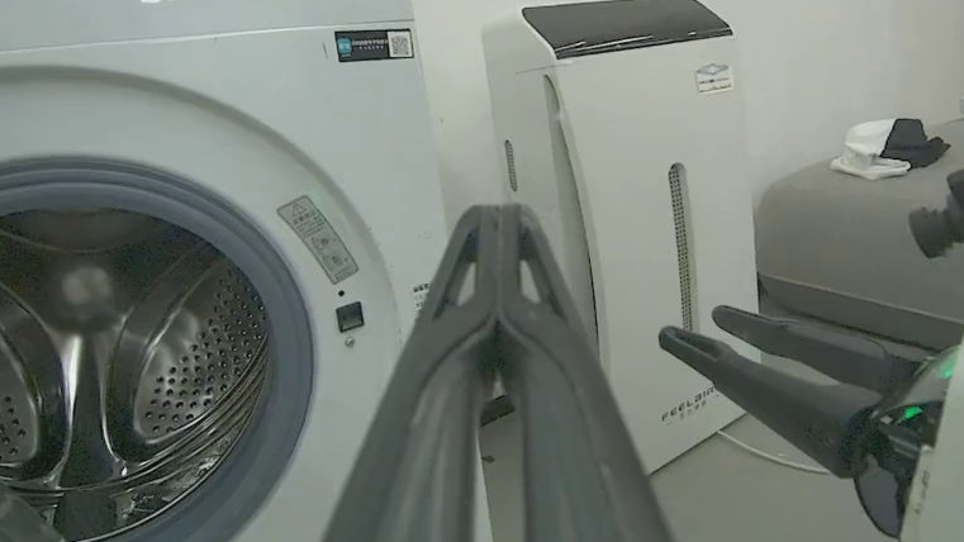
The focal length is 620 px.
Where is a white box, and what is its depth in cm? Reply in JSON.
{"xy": [641, 190], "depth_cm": 89.6}
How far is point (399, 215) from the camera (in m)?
0.53
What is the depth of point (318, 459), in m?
0.53
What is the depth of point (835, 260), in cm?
134.0
